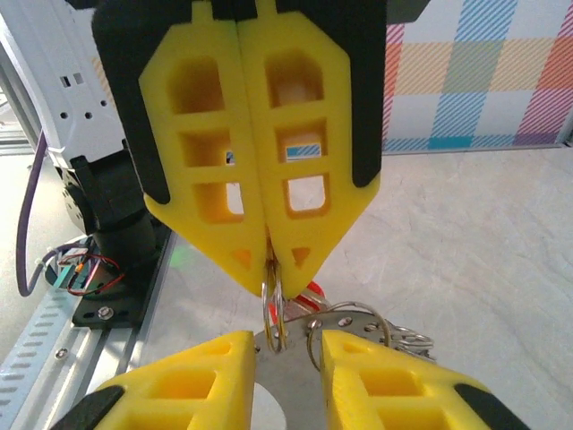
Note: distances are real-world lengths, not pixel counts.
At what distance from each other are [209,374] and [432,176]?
0.56 meters

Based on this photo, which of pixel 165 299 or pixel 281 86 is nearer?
pixel 281 86

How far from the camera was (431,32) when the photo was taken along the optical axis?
22.67 inches

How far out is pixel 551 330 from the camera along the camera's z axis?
0.33 meters

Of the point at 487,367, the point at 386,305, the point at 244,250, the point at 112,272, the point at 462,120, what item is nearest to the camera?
the point at 244,250

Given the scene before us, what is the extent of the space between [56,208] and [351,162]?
56.6 cm

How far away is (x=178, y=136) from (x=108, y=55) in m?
0.02

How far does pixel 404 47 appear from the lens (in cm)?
58.7

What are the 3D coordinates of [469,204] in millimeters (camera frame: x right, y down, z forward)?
(264, -16, 494)

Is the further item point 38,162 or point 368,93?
point 38,162

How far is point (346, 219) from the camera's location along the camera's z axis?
7.7 centimetres

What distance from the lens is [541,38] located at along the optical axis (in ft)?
1.94

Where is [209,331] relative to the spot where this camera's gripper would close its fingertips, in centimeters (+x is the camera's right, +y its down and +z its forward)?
(-7.3, 7.8, 25.2)

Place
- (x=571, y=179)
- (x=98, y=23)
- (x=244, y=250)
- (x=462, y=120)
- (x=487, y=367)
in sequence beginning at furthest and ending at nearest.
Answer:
(x=462, y=120) > (x=571, y=179) > (x=487, y=367) > (x=244, y=250) > (x=98, y=23)

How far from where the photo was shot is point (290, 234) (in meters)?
0.08

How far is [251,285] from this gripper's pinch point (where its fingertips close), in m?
0.02

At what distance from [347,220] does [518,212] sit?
1.652ft

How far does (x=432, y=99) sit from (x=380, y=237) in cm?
35.1

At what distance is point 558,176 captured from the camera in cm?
54.4

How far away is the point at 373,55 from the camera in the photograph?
0.06m

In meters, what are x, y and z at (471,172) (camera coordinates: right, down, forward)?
(0.303, -0.070, 0.561)

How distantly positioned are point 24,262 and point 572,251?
0.58m

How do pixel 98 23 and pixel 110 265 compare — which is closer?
pixel 98 23

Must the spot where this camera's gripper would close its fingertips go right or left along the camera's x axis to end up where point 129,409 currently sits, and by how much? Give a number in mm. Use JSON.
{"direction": "left", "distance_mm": 27}

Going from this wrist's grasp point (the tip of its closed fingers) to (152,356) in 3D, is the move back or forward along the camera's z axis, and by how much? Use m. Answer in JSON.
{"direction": "forward", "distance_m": 0.231}

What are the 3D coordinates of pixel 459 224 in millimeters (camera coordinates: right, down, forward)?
(233, 11, 460)

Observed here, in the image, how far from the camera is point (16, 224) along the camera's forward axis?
1.606 feet
